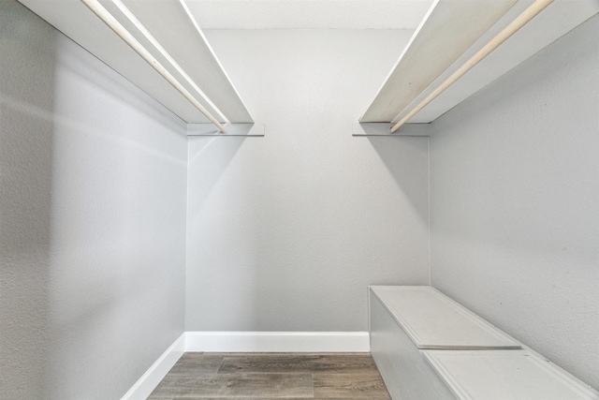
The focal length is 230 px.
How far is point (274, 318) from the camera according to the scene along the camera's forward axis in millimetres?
1753

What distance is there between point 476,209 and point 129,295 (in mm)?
1911

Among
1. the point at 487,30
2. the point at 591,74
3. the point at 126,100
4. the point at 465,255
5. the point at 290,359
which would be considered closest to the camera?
the point at 591,74

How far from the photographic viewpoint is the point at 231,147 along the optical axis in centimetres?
179

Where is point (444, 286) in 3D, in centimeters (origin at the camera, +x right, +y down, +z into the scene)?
(100, 59, 158)

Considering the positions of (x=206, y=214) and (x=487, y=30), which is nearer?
(x=487, y=30)

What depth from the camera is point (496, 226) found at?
3.74ft

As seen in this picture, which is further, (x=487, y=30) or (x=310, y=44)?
(x=310, y=44)

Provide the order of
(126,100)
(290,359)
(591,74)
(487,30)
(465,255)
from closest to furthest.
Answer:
(591,74), (487,30), (126,100), (465,255), (290,359)

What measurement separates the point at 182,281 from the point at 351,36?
229 centimetres

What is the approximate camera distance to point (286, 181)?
179 cm

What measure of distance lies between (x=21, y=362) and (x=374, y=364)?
1.76m

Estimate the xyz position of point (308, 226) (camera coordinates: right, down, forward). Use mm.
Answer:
(69, 203, 1780)

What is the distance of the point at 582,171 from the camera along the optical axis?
78 cm

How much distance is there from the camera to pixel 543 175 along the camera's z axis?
0.91m

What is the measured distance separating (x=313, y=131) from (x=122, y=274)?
4.86 feet

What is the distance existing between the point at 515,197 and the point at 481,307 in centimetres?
62

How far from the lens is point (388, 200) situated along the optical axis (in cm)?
178

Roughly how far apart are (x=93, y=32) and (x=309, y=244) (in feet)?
5.18

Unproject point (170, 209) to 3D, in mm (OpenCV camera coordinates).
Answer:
(-874, 64, 1561)

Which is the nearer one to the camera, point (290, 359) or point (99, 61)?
point (99, 61)

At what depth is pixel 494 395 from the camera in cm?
72

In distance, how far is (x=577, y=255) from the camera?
796mm
